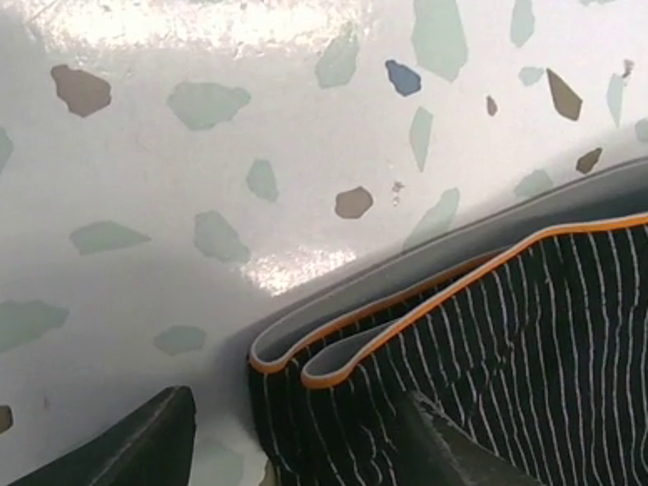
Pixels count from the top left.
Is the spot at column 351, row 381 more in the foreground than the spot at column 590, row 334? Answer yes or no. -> Yes
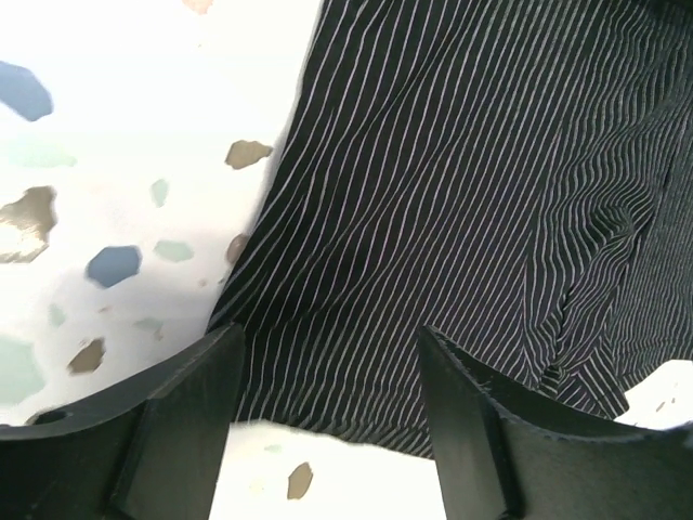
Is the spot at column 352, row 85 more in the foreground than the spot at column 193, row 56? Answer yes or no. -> No
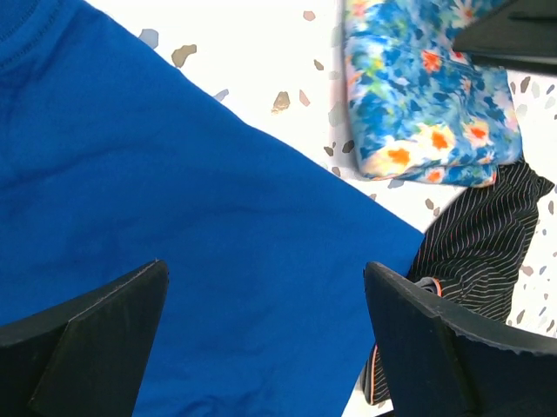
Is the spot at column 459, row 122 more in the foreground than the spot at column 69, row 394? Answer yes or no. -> No
